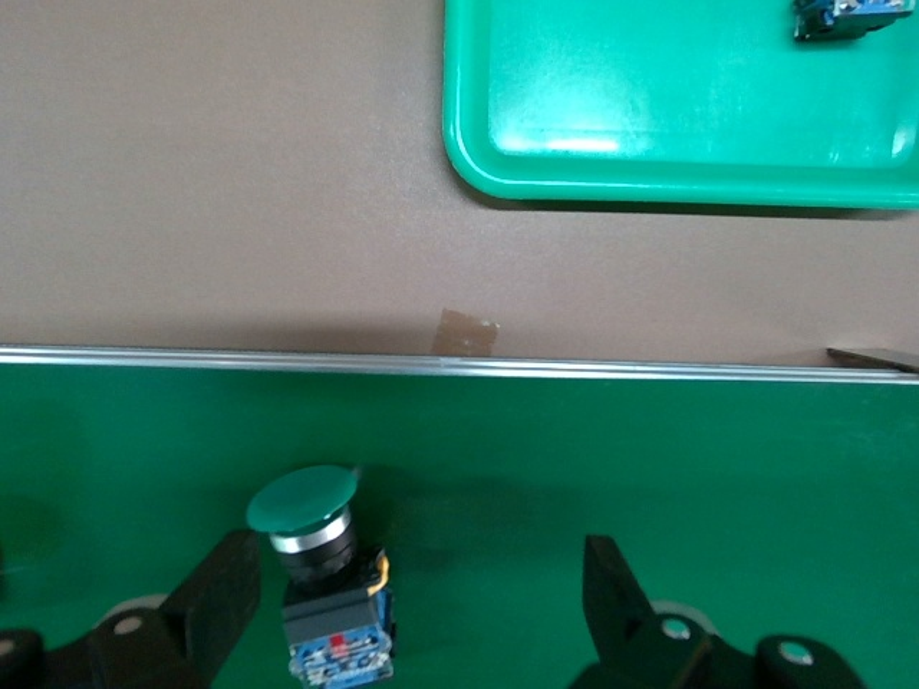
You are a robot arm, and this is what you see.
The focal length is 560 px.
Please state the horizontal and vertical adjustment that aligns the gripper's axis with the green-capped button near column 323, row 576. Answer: left: 3.7cm / down: 2.2cm
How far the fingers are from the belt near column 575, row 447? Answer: 7.8cm
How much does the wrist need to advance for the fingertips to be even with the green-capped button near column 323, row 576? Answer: 2.3cm
